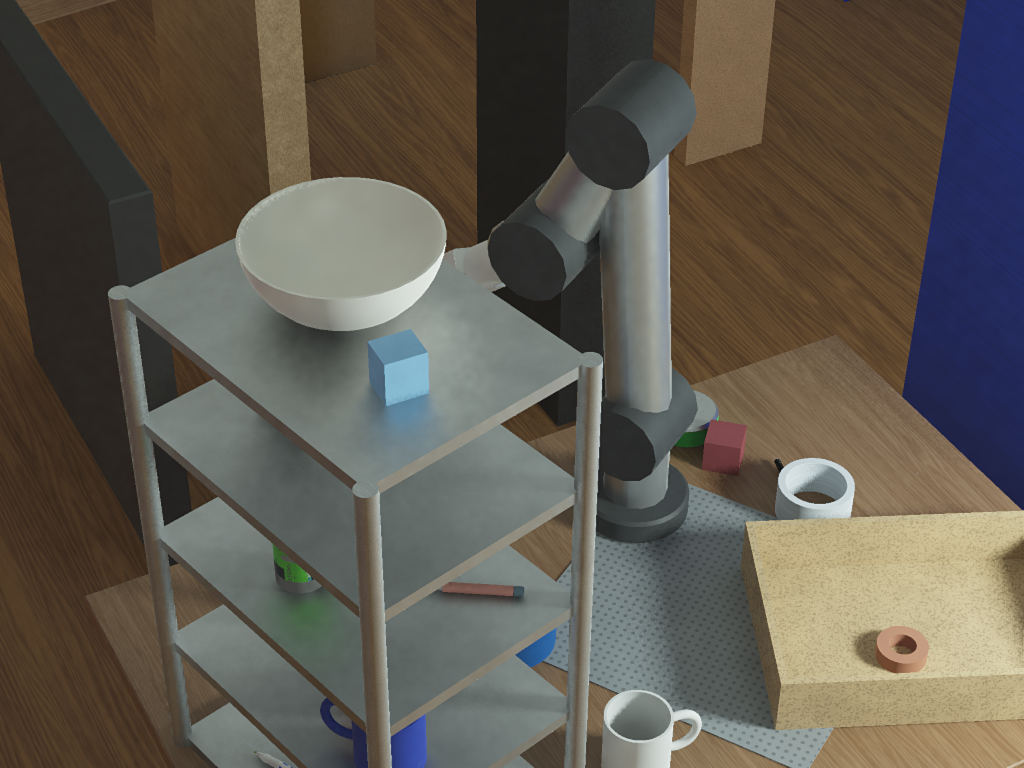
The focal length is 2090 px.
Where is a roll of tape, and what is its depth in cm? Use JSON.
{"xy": [905, 640], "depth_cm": 242.1}
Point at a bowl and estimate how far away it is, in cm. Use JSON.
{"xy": [341, 251], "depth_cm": 195.2}
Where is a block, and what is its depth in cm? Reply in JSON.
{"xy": [398, 367], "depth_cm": 177.9}
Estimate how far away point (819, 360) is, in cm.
284.5
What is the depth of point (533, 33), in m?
3.504
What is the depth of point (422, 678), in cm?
196.4
